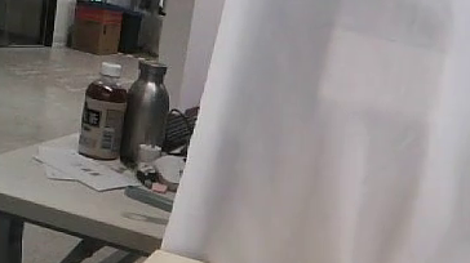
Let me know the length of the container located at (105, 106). 15.5 centimetres
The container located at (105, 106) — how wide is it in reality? 6.2 centimetres
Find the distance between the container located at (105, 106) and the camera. 102.5 centimetres
